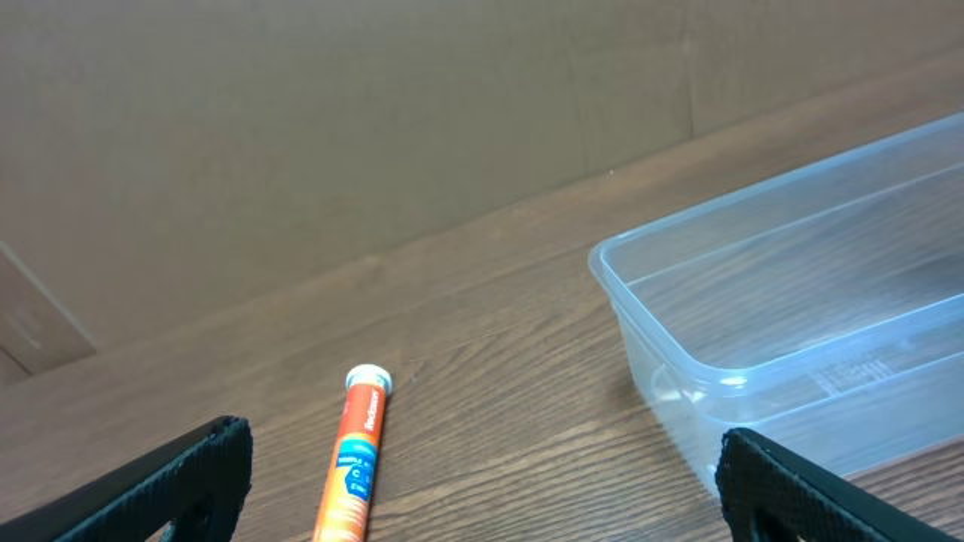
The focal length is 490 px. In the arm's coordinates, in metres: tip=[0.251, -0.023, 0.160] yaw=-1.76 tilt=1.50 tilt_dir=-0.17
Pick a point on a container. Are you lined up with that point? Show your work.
Container: pixel (785, 291)
Going straight down, the gripper lands: below the picture
Error right in the picture ~ 0.175 m
Error up in the picture ~ 0.227 m
Picture right, in the arm's axes = (cos(yaw), sin(yaw)) = (cos(-1.76), sin(-1.76)) = (-0.188, -0.982)
Picture up, in the arm's axes = (-sin(yaw), cos(yaw)) = (0.982, -0.188)
Move = error right * picture right + error up * picture up = 0.175 * (-0.188, -0.982) + 0.227 * (0.982, -0.188) = (0.190, -0.215) m
New position = tip + move = (0.251, -0.023) + (0.190, -0.215) = (0.441, -0.238) m
Distance to move = sqrt(0.190**2 + (-0.215)**2) = 0.287 m
Lined up (within 0.02 m)? 0.287 >= 0.02, so no
